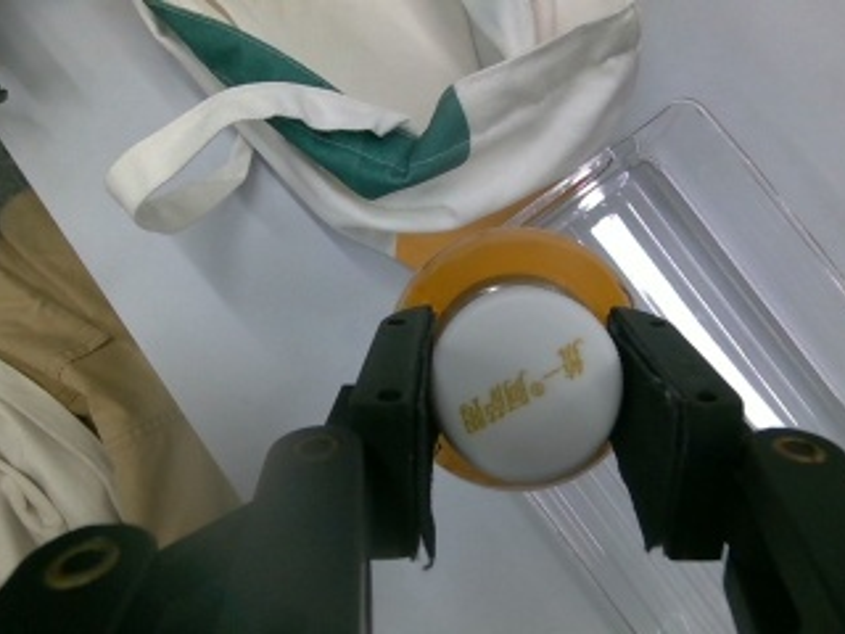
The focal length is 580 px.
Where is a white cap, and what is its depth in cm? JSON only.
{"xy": [526, 368], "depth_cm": 8.8}
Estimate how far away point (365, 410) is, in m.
0.074
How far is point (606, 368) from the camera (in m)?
0.089
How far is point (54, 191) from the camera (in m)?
0.352
